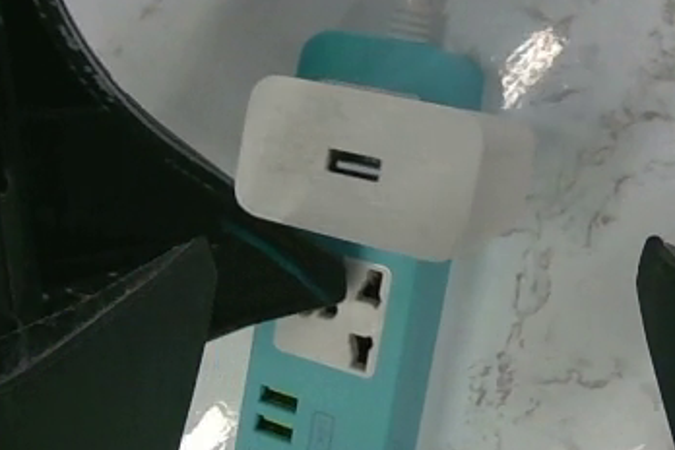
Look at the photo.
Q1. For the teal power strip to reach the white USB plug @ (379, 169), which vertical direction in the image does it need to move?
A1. Up.

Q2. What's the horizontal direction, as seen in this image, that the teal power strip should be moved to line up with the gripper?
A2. Right.

